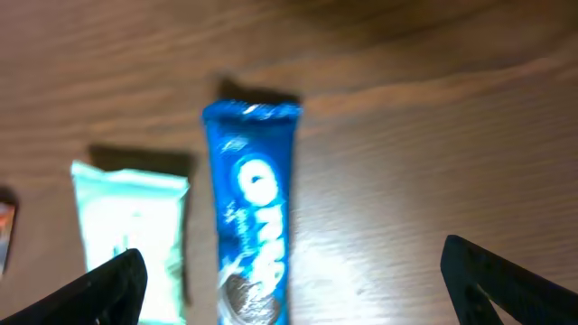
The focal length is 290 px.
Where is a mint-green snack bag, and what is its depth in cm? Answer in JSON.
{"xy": [129, 199], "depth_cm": 20.6}
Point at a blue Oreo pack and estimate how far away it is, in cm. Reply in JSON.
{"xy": [249, 129], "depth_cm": 18.2}
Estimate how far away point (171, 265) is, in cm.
21.5
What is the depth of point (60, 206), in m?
0.238
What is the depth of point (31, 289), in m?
0.258
